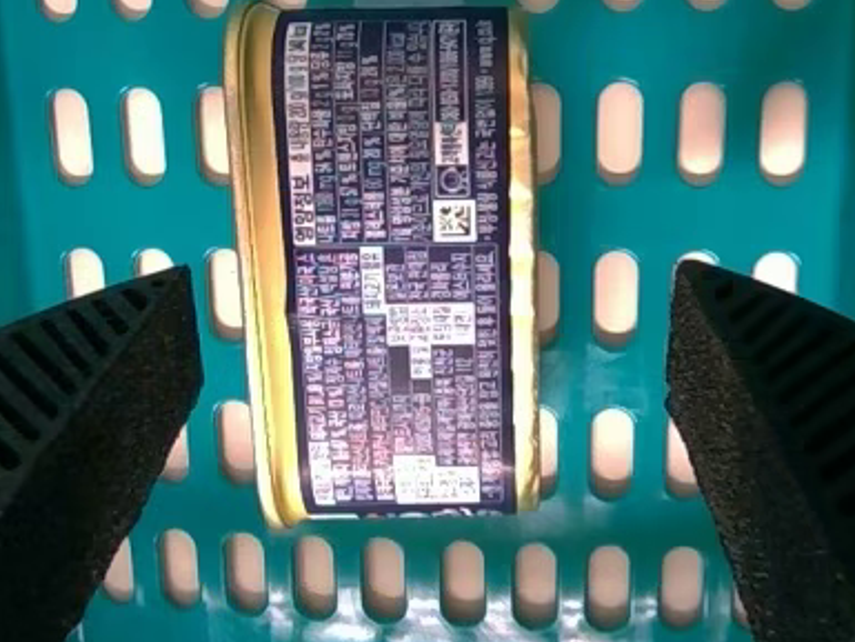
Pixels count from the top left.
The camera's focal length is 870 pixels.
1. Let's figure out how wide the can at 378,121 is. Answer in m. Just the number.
0.049
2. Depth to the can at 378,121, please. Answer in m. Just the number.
0.143
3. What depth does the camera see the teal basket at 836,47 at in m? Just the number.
0.186
